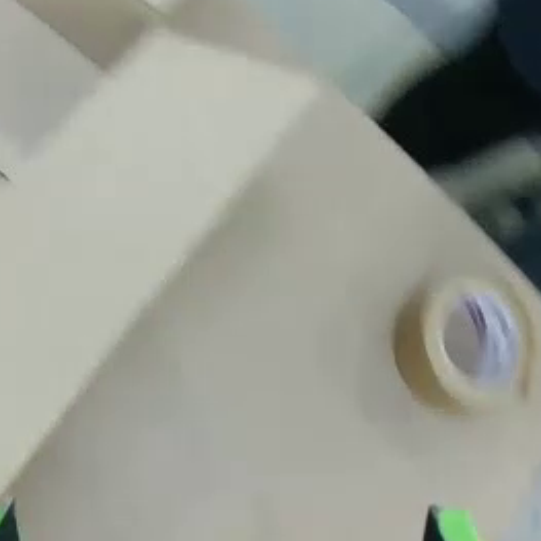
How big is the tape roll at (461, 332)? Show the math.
Physical size ≈ 10.5 cm
Edge pixels: (460, 280), (460, 412)
Size in pixels = 412 − 280 = 132 px
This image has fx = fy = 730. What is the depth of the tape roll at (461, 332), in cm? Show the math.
Depth = focal length × physical size / size in pixels = 730 × 10.5 / 132 = 58.1 cm
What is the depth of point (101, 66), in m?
0.56
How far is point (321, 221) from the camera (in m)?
0.59
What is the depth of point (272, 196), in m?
0.58
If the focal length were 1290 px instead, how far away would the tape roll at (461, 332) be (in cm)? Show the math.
Depth = focal length × physical size / size in pixels = 1290 × 10.5 / 132 = 102.6 cm
